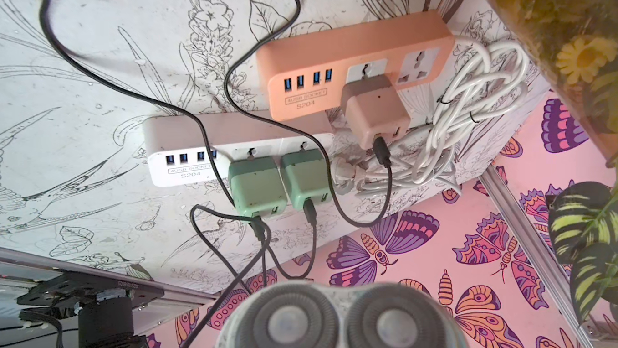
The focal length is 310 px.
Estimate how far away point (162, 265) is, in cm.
46.6
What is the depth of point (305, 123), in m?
0.285
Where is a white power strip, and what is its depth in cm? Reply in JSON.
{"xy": [243, 138], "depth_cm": 25.5}
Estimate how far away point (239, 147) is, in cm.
25.5
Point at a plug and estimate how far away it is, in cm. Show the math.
Location: (373, 107)
Edges: (362, 80), (388, 141)
Apparent size = sqrt((388 - 362)^2 + (141 - 80)^2) = 66 px
Real size: about 5.1 cm
Depth = focal length * real size / apparent size = 310 * 5.1 / 66 = 24.0 cm
